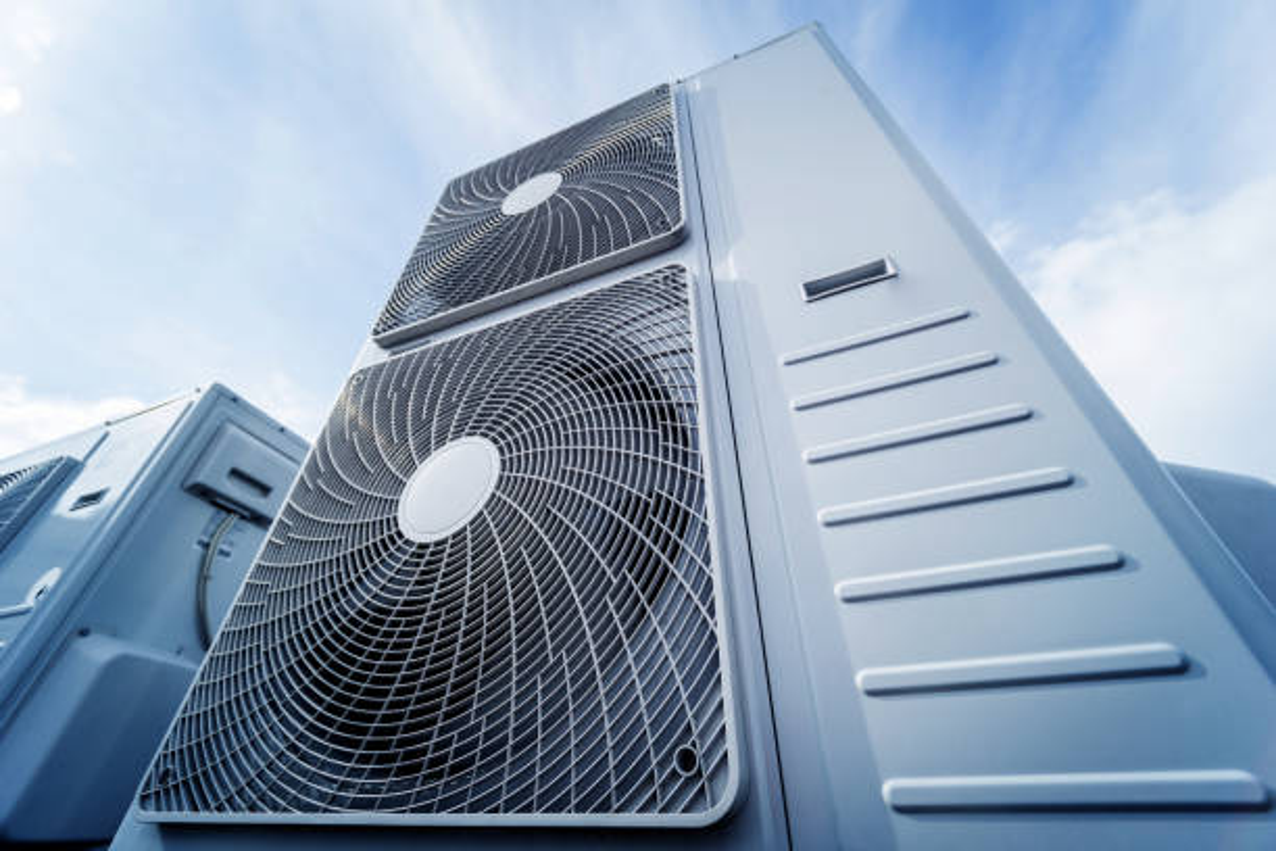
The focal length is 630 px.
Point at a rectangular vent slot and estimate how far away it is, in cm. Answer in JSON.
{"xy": [849, 280], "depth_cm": 59.1}
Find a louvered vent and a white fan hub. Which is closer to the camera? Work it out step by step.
Louvered vent: pixel (482, 593), depth ~ 54.5 cm
White fan hub: pixel (449, 489), depth ~ 62.8 cm
Depths: 54.5 < 62.8
Closer to the camera: louvered vent
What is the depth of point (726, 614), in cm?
43.6
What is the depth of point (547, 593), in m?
0.520
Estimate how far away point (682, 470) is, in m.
0.514
